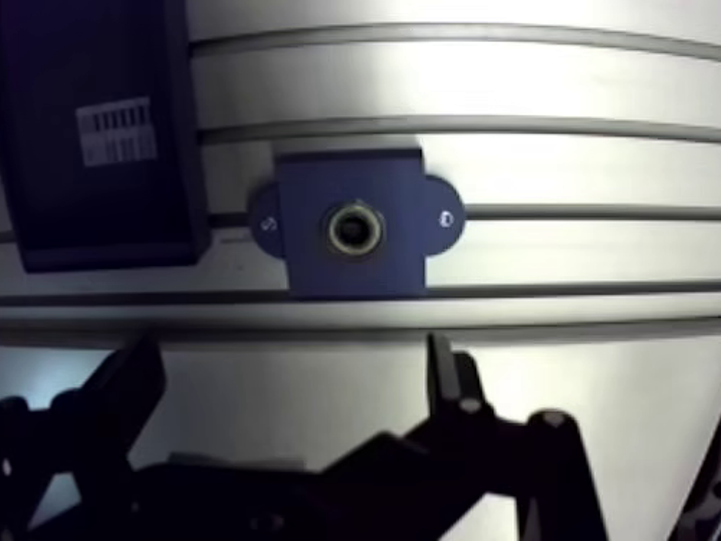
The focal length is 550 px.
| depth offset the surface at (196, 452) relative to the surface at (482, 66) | 11.4cm |
